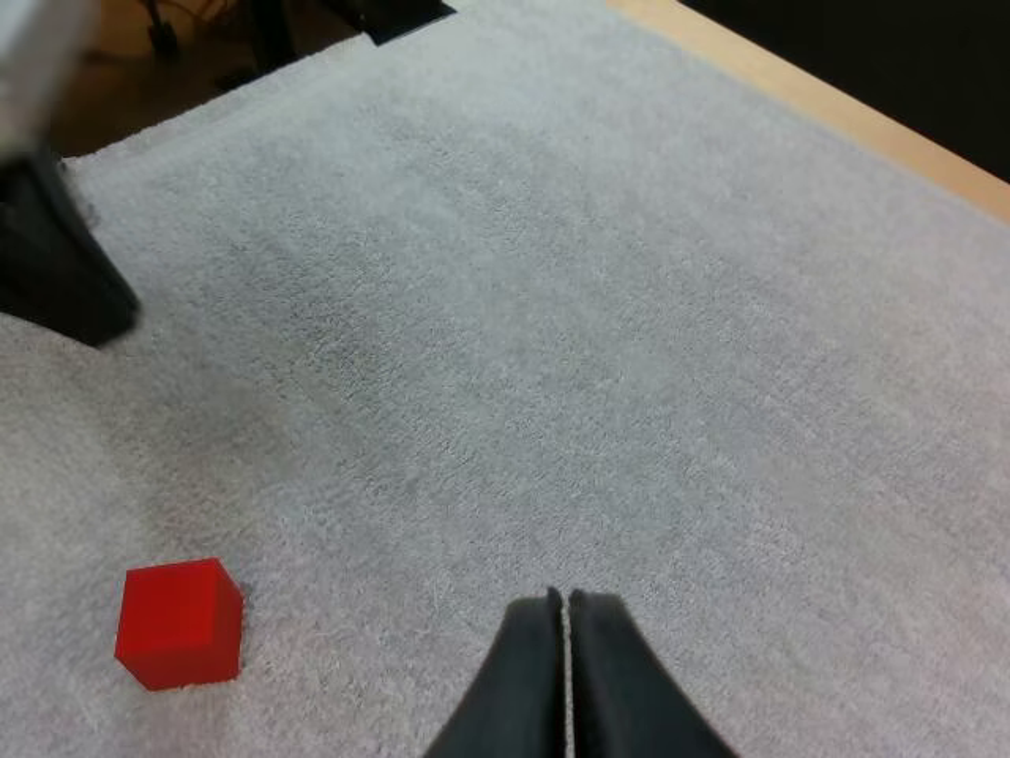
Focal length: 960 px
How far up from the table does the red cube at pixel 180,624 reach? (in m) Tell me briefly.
It stands 0.039 metres high.

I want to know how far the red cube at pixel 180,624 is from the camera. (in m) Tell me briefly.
Roughly 0.396 metres.

